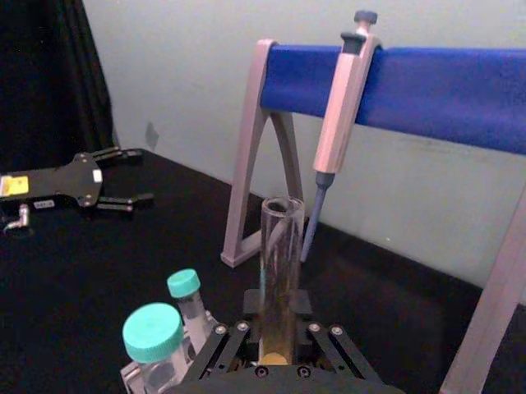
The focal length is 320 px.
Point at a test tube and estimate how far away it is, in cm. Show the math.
Location: (283, 272)
Edges: (260, 279), (298, 280)
Apparent size = √((298 − 260)² + (280 − 279)²) = 38 px
True size ≈ 1.6 cm
Distance = focal length × true size / apparent size = 320 × 1.6 / 38 = 13.5 cm
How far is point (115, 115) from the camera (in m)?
0.93
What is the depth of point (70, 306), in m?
0.38
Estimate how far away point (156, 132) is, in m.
0.81
